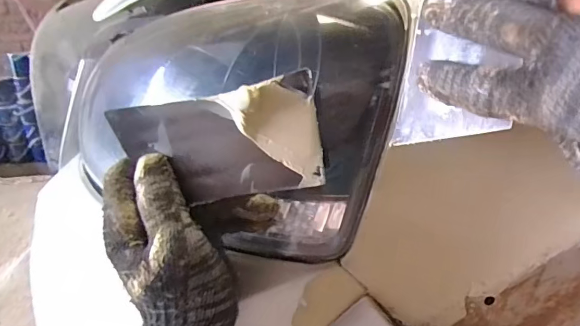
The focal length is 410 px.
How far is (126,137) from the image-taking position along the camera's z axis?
26.4 cm

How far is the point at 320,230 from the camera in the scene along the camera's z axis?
0.289 metres

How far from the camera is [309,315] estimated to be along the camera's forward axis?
0.296 m

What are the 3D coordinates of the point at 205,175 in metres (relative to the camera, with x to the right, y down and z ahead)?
(-0.054, 0.008, 0.262)

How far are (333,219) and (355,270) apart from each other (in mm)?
39

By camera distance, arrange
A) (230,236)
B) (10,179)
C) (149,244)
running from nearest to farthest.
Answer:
1. (149,244)
2. (230,236)
3. (10,179)

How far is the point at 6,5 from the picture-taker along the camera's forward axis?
1.724m

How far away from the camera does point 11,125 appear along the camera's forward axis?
70.26 inches

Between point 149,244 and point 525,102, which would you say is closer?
point 525,102

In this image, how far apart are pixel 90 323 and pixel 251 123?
0.459 metres

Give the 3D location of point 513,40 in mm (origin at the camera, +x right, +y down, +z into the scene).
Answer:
(105, -57, 189)

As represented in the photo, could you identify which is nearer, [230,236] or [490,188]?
[490,188]

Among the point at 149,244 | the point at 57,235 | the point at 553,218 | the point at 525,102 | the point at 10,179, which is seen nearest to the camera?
the point at 525,102

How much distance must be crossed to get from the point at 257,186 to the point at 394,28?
13.6 cm

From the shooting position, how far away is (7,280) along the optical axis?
119.0 cm

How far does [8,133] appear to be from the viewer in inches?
70.06

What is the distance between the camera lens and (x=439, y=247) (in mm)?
274

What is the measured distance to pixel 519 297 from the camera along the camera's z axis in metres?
0.281

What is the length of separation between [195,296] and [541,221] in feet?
0.743

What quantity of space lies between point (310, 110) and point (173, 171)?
3.71 inches

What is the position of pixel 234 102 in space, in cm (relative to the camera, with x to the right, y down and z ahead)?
(-3.4, -3.7, 24.9)

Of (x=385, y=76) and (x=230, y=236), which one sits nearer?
(x=385, y=76)

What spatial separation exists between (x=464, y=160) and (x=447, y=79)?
71 millimetres
